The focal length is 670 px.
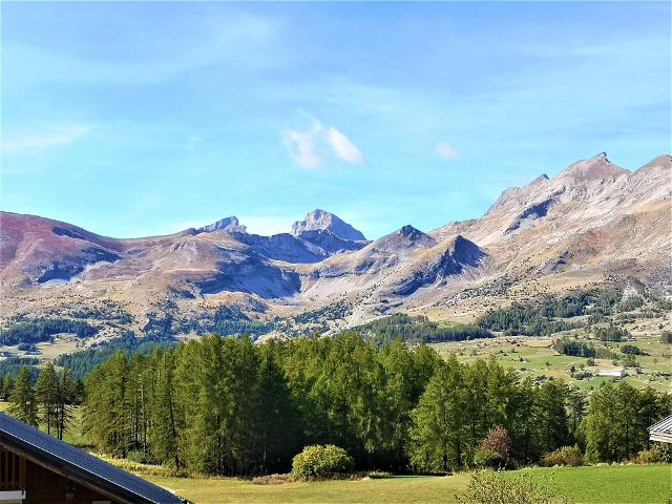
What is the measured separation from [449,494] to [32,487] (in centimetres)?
4261

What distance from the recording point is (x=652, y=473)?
6225cm

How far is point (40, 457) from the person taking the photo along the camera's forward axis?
18.6 m

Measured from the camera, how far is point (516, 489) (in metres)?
25.3

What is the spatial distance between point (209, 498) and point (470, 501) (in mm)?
35686

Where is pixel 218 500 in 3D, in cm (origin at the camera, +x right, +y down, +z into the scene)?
(-977, 2073, 5600)

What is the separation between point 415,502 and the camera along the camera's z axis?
170 feet

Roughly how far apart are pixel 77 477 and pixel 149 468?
65570 millimetres

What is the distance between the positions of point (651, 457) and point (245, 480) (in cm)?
4725

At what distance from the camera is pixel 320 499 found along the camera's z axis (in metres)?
55.1

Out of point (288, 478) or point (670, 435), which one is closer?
point (670, 435)

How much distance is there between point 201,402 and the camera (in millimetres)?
79250

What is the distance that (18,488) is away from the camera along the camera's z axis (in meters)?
19.1

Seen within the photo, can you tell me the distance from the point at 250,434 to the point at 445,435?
23115mm

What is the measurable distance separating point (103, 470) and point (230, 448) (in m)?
61.0

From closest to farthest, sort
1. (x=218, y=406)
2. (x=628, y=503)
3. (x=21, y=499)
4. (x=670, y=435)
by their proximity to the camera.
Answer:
(x=21, y=499), (x=670, y=435), (x=628, y=503), (x=218, y=406)

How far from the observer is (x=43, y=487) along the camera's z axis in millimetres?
19375

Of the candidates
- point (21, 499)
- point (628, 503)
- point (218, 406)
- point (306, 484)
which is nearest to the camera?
point (21, 499)

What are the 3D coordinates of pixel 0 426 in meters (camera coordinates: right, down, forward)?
(-9.28, 4.84, 18.56)

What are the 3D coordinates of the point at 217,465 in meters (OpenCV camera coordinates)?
(-13.94, 25.22, 79.19)

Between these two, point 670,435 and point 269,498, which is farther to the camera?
point 269,498

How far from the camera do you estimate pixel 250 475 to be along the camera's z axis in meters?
77.8

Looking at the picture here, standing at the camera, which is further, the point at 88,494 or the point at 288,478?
the point at 288,478
